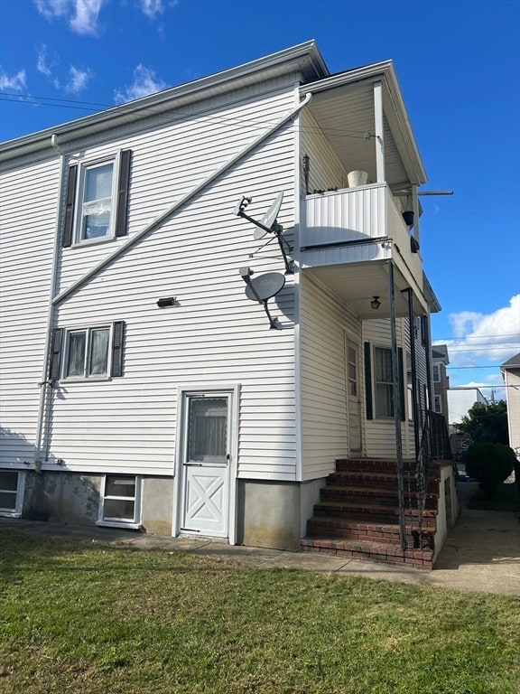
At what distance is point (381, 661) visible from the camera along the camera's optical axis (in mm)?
3641

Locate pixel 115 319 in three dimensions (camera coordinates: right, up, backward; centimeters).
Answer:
(-257, 49, -938)

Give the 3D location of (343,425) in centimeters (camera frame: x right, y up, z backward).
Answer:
(152, -142, -965)

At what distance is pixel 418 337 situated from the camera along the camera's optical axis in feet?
54.7

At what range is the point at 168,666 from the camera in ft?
11.6

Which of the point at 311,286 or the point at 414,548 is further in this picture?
the point at 311,286

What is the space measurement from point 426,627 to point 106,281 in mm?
7620

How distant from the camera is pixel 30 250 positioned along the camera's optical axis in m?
10.8

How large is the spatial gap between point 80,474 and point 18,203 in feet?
19.6

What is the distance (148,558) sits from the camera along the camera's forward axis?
21.7 ft

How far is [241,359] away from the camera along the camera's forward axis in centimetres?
805

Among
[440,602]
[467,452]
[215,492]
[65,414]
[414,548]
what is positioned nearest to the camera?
[440,602]

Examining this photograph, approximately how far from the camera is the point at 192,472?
8.21 m

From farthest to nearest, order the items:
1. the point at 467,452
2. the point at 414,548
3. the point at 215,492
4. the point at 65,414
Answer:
the point at 467,452
the point at 65,414
the point at 215,492
the point at 414,548

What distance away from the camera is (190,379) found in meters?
8.44

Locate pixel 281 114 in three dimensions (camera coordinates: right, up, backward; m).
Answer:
(0.34, 3.73, -8.48)

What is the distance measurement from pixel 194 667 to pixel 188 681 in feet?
0.58

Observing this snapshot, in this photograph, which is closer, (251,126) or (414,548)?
(414,548)

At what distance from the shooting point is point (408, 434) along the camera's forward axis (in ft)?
39.1

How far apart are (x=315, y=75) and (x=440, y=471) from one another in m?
6.71

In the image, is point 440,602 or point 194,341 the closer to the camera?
point 440,602

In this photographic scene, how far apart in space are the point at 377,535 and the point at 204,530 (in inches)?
101

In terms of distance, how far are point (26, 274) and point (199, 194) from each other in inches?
167
